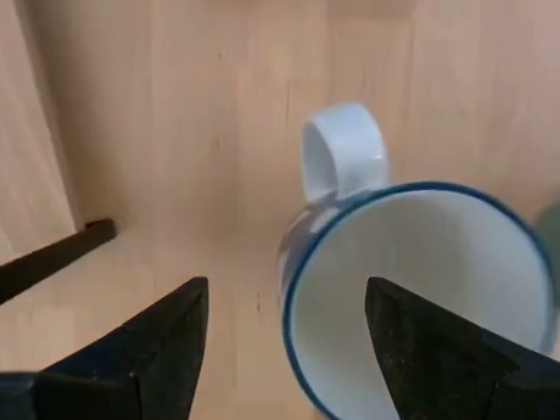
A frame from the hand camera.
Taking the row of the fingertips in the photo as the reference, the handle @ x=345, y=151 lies above it.
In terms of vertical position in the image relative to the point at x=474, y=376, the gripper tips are further up.
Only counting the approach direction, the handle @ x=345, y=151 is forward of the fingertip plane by 25 mm.
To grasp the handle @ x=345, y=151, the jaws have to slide right.
